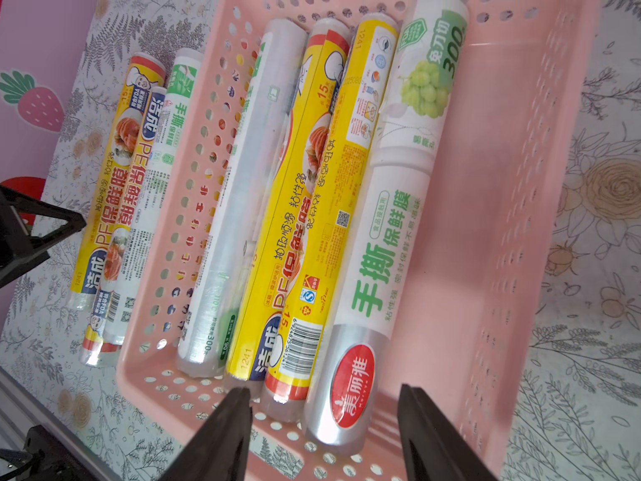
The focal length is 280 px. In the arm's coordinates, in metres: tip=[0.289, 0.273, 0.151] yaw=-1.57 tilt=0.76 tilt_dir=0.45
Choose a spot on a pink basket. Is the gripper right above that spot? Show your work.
Pink basket: pixel (470, 299)
Going straight down, the gripper lands at: (382, 361)
Offset right in the picture: about 0.058 m
Offset up in the picture: about 0.038 m
Picture right, in the arm's axes = (cos(yaw), sin(yaw)) = (cos(-1.57), sin(-1.57)) = (0.001, -1.000)
Picture up, in the arm's axes = (-sin(yaw), cos(yaw)) = (1.000, 0.001)
Move = offset right * picture right + offset up * picture up = 0.058 * (0.001, -1.000) + 0.038 * (1.000, 0.001) = (0.038, -0.058) m
Goal = tip + move = (0.289, 0.273) + (0.038, -0.058) = (0.327, 0.215) m
Length of the move = sqrt(0.038^2 + (-0.058)^2) = 0.069 m
Lined up (within 0.02 m)? 0.069 >= 0.02, so no
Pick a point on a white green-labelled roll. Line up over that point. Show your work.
White green-labelled roll: pixel (202, 353)
Going straight down, the gripper lands at: (382, 361)
Offset right in the picture: about -0.155 m
Offset up in the picture: about -0.004 m
Picture right, in the arm's axes = (cos(yaw), sin(yaw)) = (cos(-1.57), sin(-1.57)) = (0.001, -1.000)
Picture up, in the arm's axes = (-sin(yaw), cos(yaw)) = (1.000, 0.001)
Move = offset right * picture right + offset up * picture up = -0.155 * (0.001, -1.000) + (-0.004) * (1.000, 0.001) = (-0.004, 0.155) m
Goal = tip + move = (0.289, 0.273) + (-0.004, 0.155) = (0.285, 0.428) m
Length of the move = sqrt((-0.004)^2 + 0.155^2) = 0.155 m
Lined up to begin with (within 0.02 m)? 0.155 >= 0.02, so no
